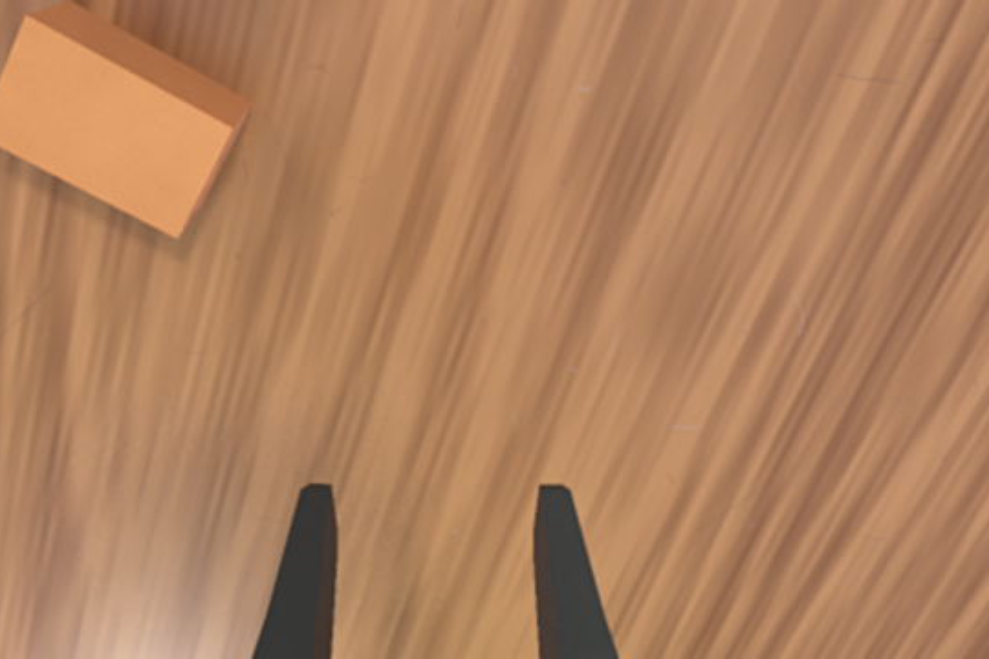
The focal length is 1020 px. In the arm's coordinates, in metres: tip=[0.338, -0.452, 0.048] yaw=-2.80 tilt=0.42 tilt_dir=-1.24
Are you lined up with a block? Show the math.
Block: at (112, 116)
Spot straight below the gripper: (431, 208)
Gap right in the picture ≈ -0.065 m
Gap up in the picture ≈ 0.027 m
Picture right, in the arm's axes = (cos(yaw), sin(yaw)) = (cos(-2.80), sin(-2.80)) = (-0.942, -0.335)
Picture up, in the arm's axes = (-sin(yaw), cos(yaw)) = (0.335, -0.942)
Move = gap right × picture right + gap up × picture up = -0.065 × (-0.942, -0.335) + 0.027 × (0.335, -0.942) = (0.070, -0.004) m
Target = tip + move = (0.338, -0.452) + (0.070, -0.004) = (0.408, -0.456) m
Distance to move = √(0.070² + (-0.004)²) = 0.070 m
Lined up (within 0.02 m)? 0.070 ≥ 0.02, so no
